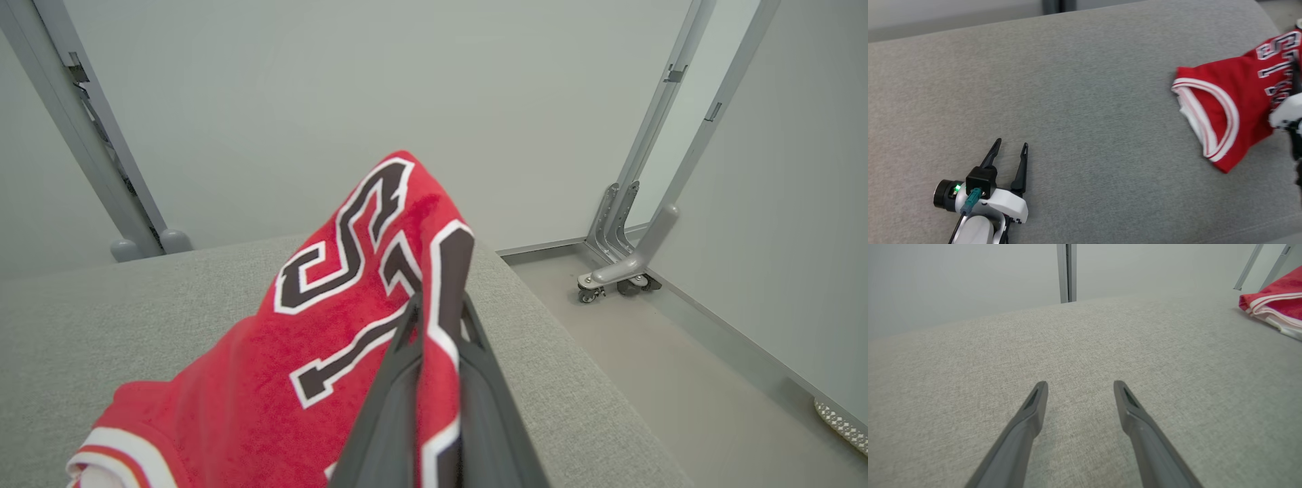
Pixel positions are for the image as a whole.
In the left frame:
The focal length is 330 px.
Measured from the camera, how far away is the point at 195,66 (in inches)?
17.38

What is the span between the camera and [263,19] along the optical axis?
0.435 meters

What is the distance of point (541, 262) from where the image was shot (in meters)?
0.830

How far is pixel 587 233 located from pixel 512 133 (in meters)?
0.385

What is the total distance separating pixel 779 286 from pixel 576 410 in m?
0.541

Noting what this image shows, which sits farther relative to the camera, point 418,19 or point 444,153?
point 444,153

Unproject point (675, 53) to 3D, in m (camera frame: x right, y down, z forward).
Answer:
(0.446, -0.346, 0.604)

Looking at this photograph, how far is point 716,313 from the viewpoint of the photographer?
602mm

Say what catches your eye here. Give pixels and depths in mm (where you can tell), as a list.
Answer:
- jersey (352, 299)
- pale floor (679, 380): 623 mm

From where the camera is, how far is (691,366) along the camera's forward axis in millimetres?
645

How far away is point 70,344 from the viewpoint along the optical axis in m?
0.221

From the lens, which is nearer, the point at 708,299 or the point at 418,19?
the point at 418,19

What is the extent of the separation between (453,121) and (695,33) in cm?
45.1

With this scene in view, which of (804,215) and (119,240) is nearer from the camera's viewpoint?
(804,215)

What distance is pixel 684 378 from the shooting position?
0.623 metres

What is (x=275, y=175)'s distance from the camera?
0.561m

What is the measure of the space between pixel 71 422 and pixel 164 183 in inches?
17.33

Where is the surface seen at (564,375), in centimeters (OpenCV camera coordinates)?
(8.9, 9.0, 22.5)
